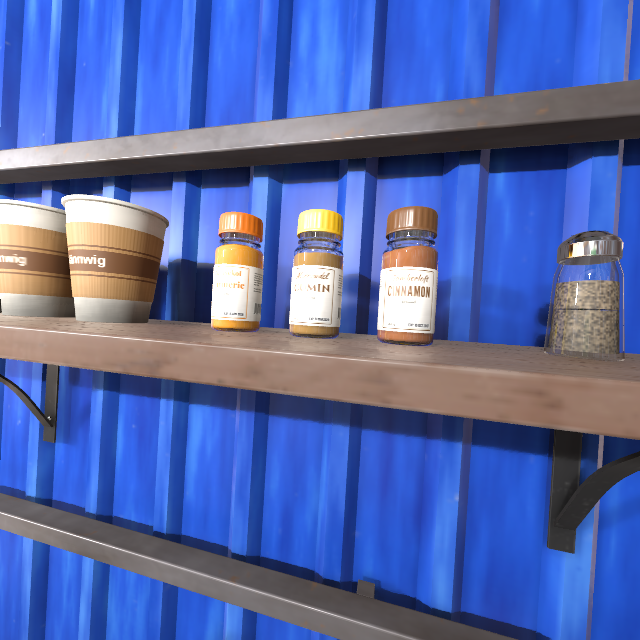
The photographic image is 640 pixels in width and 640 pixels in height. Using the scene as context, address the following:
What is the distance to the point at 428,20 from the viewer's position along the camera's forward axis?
350 mm

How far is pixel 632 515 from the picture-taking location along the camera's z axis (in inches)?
11.76

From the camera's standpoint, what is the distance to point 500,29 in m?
0.331

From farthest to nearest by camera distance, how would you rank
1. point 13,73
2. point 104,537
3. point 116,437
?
1. point 13,73
2. point 116,437
3. point 104,537

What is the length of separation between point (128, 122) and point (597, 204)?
63.5cm

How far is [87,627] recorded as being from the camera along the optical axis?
44.5cm

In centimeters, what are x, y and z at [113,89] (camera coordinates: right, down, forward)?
(-32.0, -35.7, 44.1)

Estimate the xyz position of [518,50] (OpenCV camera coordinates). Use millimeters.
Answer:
(227, -309, 327)

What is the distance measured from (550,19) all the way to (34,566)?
41.73 inches

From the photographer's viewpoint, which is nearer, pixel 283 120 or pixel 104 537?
pixel 283 120

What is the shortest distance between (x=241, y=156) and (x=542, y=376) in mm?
377

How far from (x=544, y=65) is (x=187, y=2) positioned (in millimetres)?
484

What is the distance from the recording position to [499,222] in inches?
12.99

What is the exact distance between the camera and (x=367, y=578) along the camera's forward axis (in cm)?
36.2

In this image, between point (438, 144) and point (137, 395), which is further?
point (137, 395)

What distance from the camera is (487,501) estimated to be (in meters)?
0.331

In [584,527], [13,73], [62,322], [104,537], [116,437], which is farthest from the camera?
[13,73]

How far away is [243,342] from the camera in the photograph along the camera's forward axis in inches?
6.37

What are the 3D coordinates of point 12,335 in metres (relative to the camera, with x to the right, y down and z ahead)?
(-0.195, 0.010, 0.181)

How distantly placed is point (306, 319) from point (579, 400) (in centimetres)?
16.3

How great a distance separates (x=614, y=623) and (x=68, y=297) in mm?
683

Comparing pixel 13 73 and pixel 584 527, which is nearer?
pixel 584 527

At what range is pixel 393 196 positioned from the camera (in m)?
0.358
